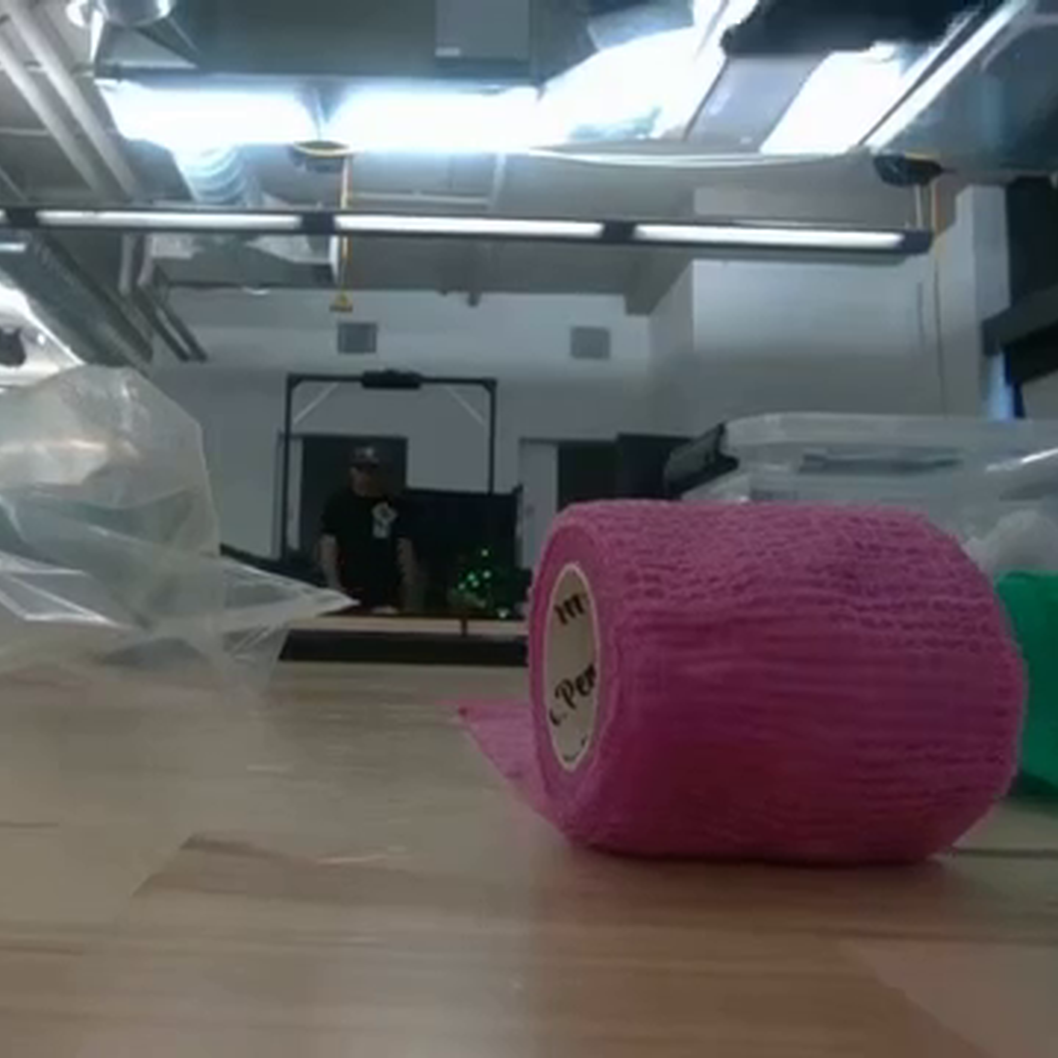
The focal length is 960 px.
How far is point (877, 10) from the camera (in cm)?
42.7
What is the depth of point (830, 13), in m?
0.437
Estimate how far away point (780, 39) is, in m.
0.448
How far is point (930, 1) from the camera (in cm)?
41.0
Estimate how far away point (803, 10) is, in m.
0.439
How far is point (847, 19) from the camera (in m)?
0.433
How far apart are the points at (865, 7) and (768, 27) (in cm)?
4.1
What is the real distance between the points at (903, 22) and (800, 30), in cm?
4.4
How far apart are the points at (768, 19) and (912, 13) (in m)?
0.061
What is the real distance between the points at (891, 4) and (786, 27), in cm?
4.4
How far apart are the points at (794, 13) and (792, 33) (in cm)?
0.8
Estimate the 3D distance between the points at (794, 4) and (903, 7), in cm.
4.8
